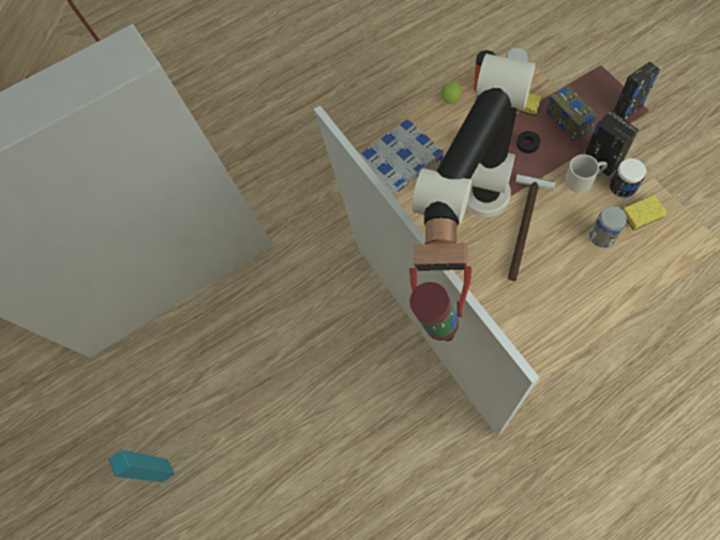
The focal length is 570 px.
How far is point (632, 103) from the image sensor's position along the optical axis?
1613 mm

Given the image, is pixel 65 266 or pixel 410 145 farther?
pixel 65 266

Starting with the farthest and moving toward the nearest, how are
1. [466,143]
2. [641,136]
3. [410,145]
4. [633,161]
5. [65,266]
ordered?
[641,136], [65,266], [410,145], [633,161], [466,143]

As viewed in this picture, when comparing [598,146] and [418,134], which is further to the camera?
[418,134]

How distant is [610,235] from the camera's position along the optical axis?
1451mm

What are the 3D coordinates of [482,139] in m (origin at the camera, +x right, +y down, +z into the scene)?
(0.280, -0.295, 1.277)

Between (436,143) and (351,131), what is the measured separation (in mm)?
958

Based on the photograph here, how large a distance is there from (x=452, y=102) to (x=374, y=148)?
0.289 meters

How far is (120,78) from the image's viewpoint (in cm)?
149.0

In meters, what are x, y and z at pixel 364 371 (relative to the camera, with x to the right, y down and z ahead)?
(0.022, 0.383, 2.169)

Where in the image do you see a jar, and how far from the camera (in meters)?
[608,226], 1.425 meters

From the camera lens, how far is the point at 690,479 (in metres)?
1.860

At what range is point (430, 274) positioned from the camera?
1475 mm

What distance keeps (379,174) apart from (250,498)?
1.227 m

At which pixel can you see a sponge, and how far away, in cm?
[644,212], 152.0 cm

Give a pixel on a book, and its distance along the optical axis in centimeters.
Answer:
(402, 155), 169.8 centimeters

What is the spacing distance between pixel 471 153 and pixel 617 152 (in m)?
0.508

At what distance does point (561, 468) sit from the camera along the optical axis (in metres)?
1.934

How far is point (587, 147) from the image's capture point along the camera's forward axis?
159.4 centimetres

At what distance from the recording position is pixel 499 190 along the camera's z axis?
1.484 metres
